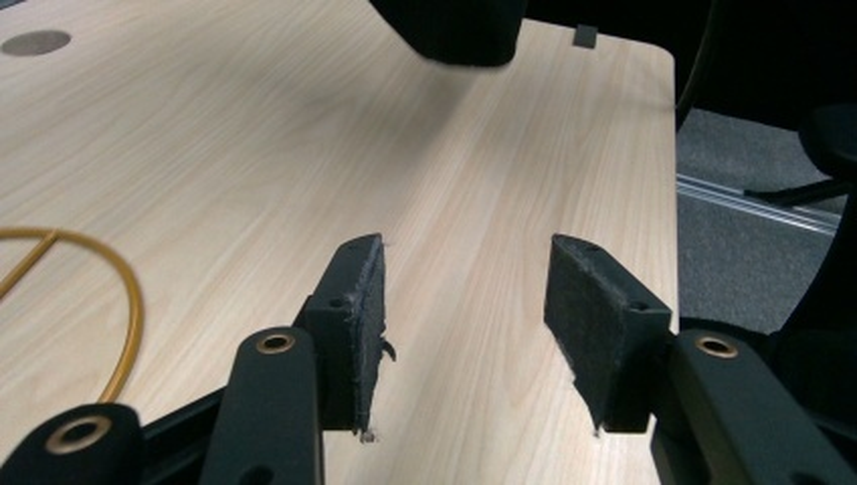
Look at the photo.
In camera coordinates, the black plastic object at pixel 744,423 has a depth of seven centimetres.
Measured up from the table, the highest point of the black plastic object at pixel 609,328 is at eleven centimetres.
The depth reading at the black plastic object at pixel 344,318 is nine centimetres.
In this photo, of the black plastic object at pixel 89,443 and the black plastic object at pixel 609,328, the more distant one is the black plastic object at pixel 609,328.
